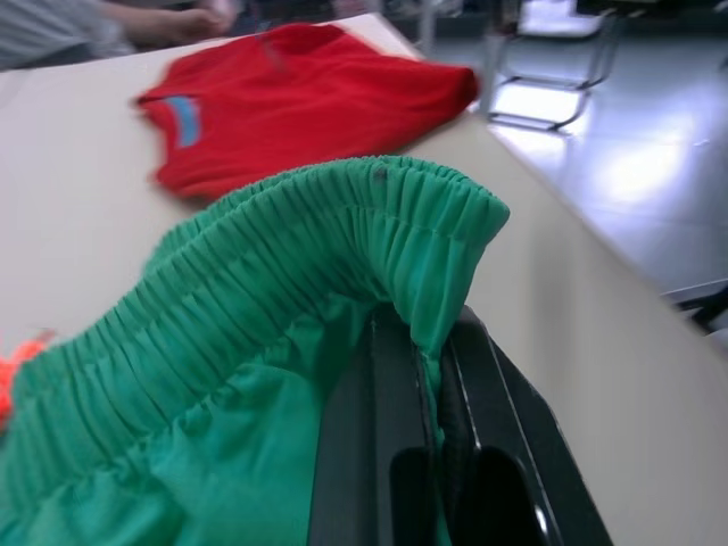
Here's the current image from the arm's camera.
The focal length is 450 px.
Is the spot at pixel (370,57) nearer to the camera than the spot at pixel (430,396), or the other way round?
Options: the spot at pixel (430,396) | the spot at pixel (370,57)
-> the spot at pixel (430,396)
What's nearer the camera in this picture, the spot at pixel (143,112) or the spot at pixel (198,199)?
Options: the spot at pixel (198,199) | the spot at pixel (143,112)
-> the spot at pixel (198,199)
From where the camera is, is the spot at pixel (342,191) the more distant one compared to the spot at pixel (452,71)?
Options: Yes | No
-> No
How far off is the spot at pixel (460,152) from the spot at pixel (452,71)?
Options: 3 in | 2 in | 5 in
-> 3 in
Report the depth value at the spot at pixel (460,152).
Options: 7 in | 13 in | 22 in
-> 13 in
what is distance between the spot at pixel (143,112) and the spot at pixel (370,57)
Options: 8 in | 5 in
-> 8 in
